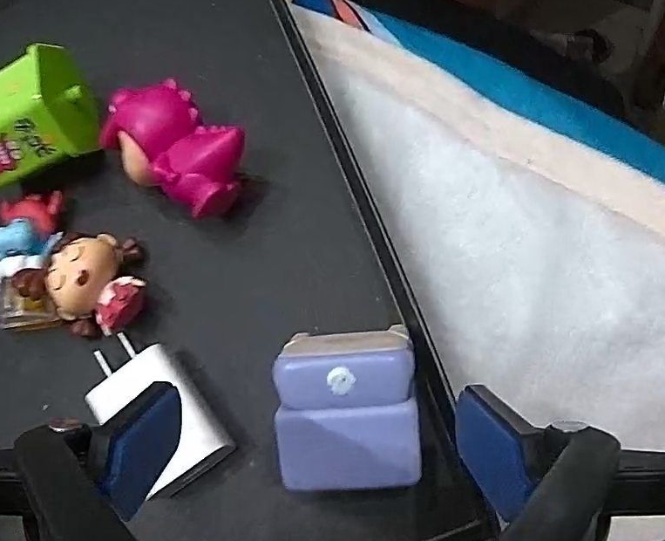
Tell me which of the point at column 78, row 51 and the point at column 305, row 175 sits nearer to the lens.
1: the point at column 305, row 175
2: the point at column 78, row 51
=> 1
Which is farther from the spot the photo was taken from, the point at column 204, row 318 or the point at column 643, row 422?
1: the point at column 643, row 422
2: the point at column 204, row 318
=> 2
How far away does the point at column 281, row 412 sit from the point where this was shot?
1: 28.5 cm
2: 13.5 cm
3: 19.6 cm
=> 3
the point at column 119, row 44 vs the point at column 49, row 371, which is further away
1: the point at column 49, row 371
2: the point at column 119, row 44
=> 2
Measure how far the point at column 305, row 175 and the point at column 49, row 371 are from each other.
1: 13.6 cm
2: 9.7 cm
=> 1
